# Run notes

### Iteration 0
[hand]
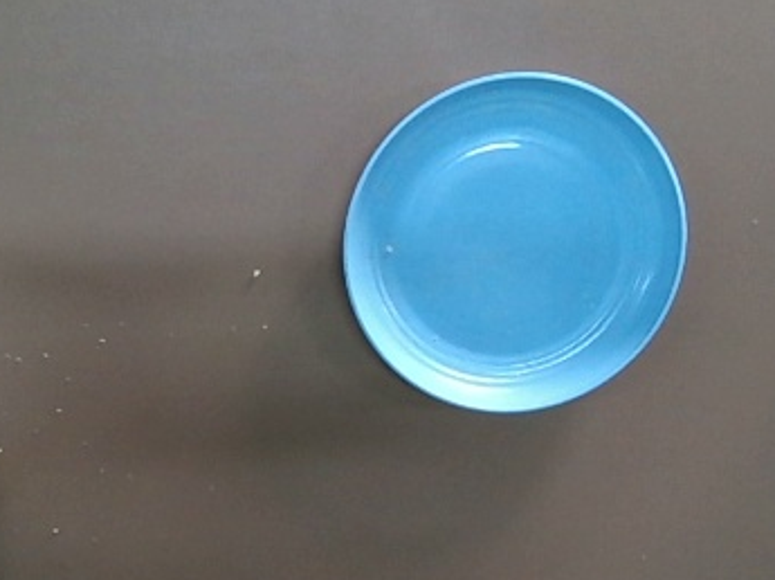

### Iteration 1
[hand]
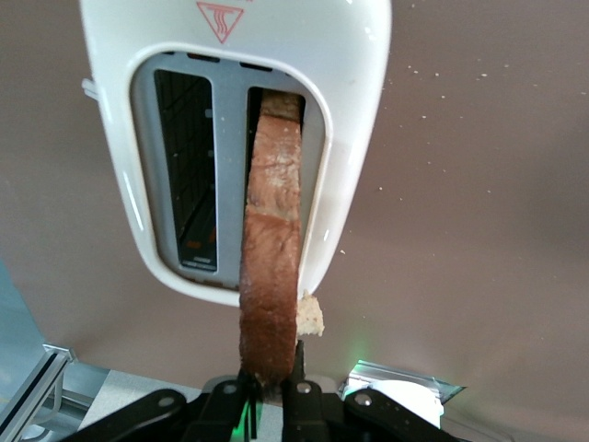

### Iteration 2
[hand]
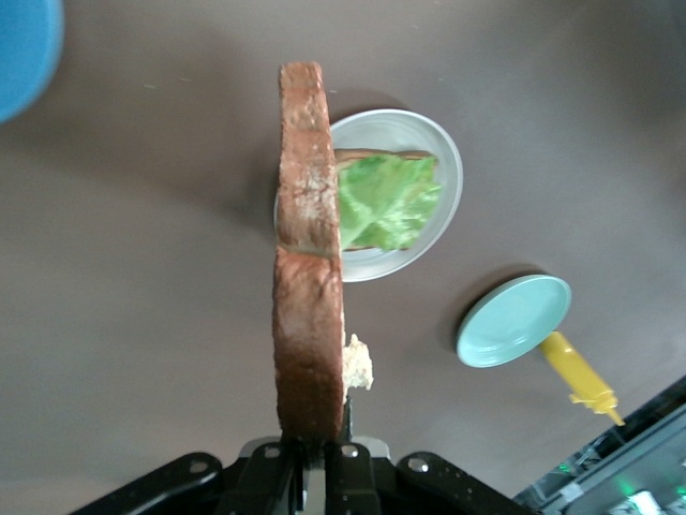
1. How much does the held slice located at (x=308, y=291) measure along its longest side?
12.1 cm
